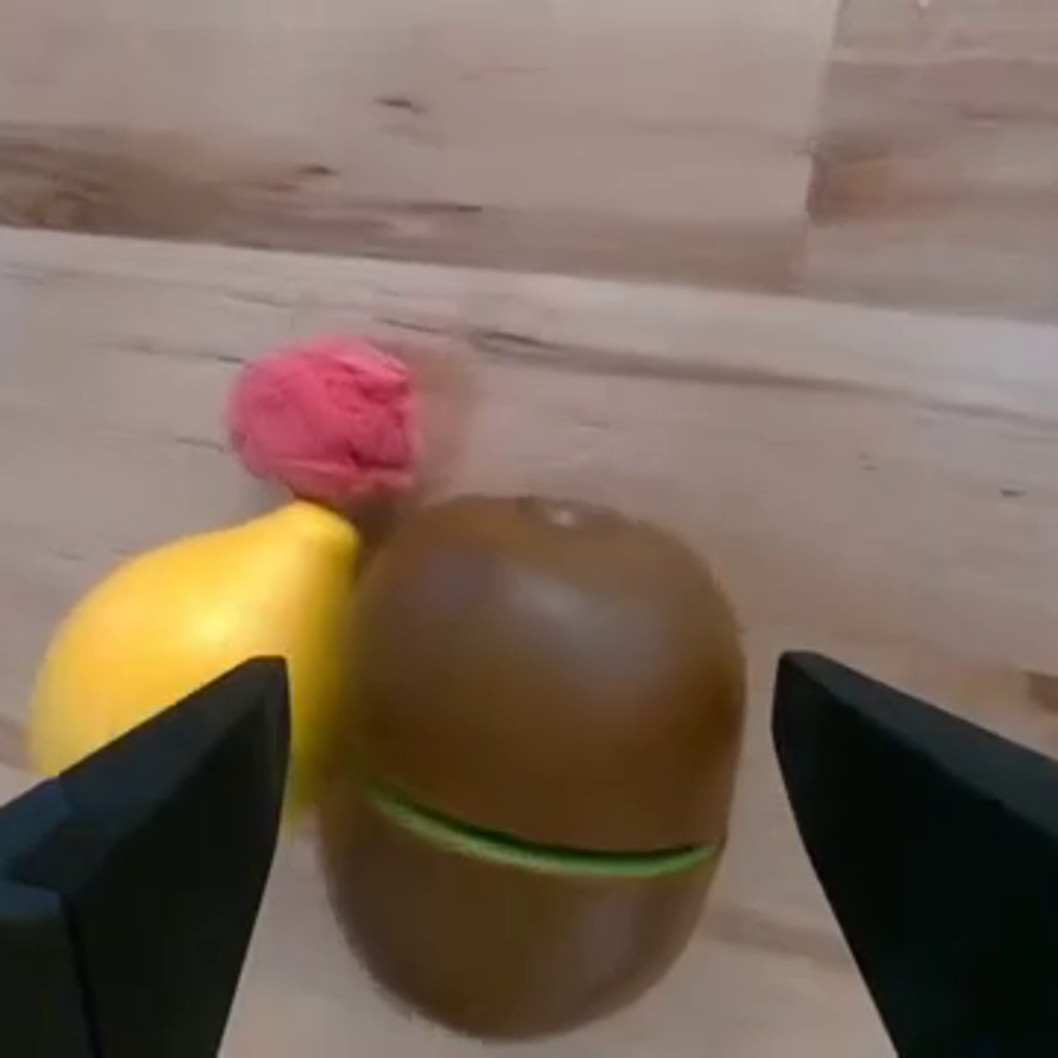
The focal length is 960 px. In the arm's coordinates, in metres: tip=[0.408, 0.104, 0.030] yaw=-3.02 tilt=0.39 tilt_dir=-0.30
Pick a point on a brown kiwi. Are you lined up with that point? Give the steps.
Brown kiwi: at (530, 762)
Where the gripper would land: (542, 696)
Error right in the picture ≈ 0.002 m
Error up in the picture ≈ -0.003 m
Picture right, in the arm's axes = (cos(yaw), sin(yaw)) = (cos(-3.02), sin(-3.02)) = (-0.993, -0.121)
Picture up, in the arm's axes = (-sin(yaw), cos(yaw)) = (0.121, -0.993)
Move = error right · picture right + error up · picture up = 0.002 · (-0.993, -0.121) + (-0.003) · (0.121, -0.993) = (-0.002, 0.003) m
Target = tip + move = (0.408, 0.104) + (-0.002, 0.003) = (0.406, 0.107) m
Length of the move = √((-0.002)² + 0.003²) = 0.004 m
Lined up (within 0.02 m)? 0.004 < 0.02, so yes
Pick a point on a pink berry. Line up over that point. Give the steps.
Pink berry: at (324, 415)
Where the gripper would land: (542, 696)
Error right in the picture ≈ -0.034 m
Error up in the picture ≈ 0.030 m
Picture right, in the arm's axes = (cos(yaw), sin(yaw)) = (cos(-3.02), sin(-3.02)) = (-0.993, -0.121)
Picture up, in the arm's axes = (-sin(yaw), cos(yaw)) = (0.121, -0.993)
Move = error right · picture right + error up · picture up = -0.034 · (-0.993, -0.121) + 0.030 · (0.121, -0.993) = (0.037, -0.026) m
Target = tip + move = (0.408, 0.104) + (0.037, -0.026) = (0.445, 0.078) m
Length of the move = √(0.037² + (-0.026)²) = 0.045 m
Already lined up (within 0.02 m)? 0.045 ≥ 0.02, so no
